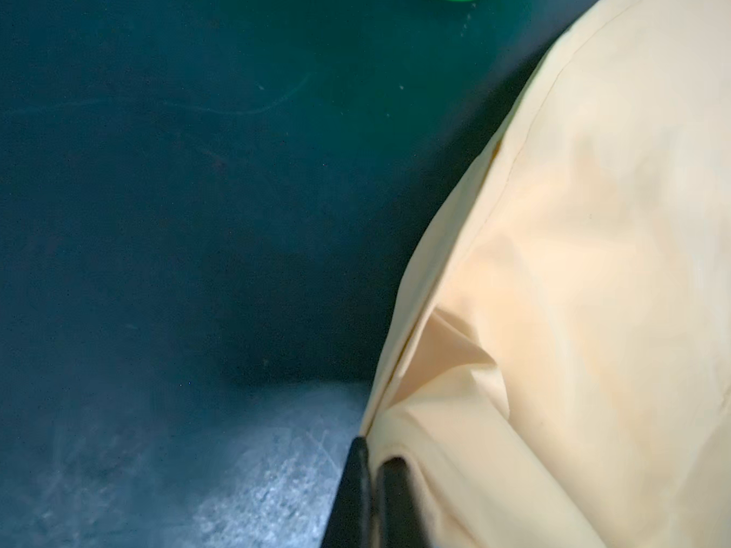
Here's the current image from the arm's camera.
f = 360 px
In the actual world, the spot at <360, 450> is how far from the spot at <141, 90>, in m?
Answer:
0.132 metres
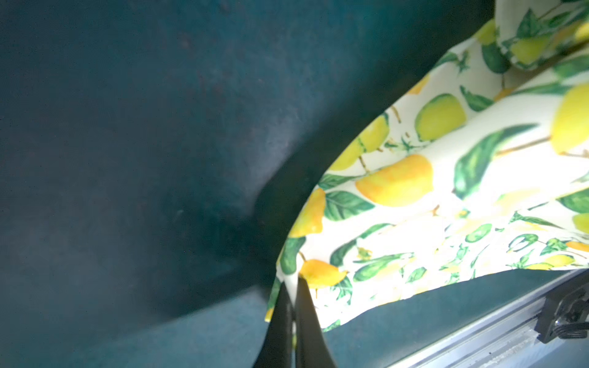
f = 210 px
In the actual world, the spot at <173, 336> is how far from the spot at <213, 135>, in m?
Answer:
0.090 metres
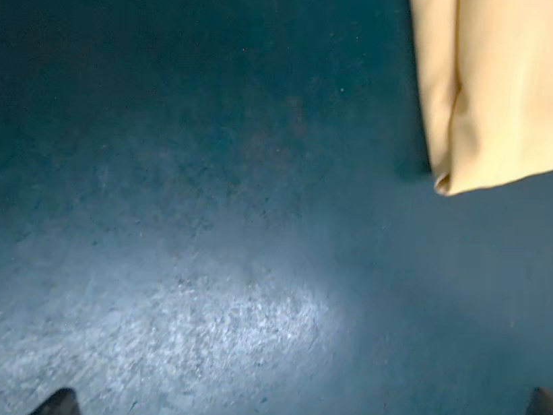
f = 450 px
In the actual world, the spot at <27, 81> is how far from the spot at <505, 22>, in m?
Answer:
0.207 metres
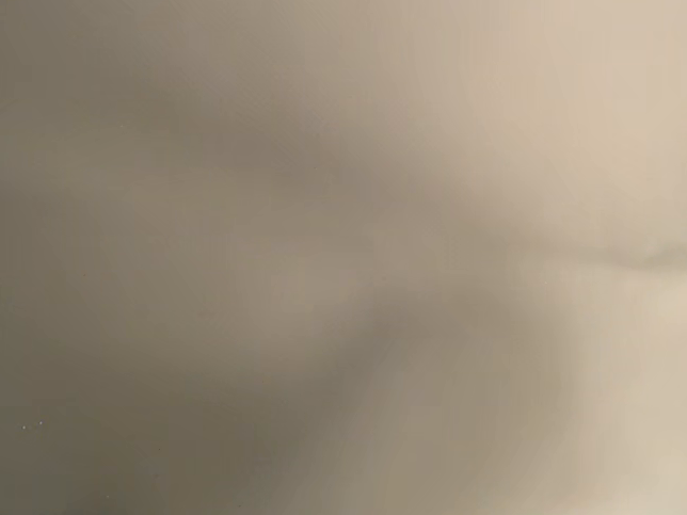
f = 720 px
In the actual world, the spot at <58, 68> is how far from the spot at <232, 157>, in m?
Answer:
0.025 metres
